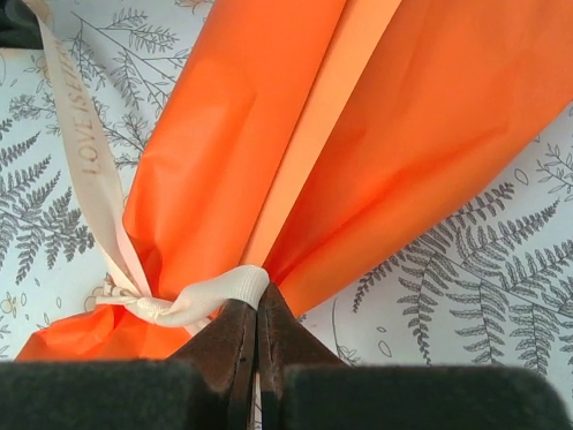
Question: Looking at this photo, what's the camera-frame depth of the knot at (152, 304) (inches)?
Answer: 6.8

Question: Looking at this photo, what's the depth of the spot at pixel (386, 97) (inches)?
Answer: 7.6

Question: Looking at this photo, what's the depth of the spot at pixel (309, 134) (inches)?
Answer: 7.2

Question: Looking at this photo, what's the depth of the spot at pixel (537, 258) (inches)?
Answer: 8.7

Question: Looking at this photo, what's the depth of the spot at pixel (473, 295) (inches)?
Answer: 8.7

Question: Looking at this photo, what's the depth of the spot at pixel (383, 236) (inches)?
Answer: 7.5

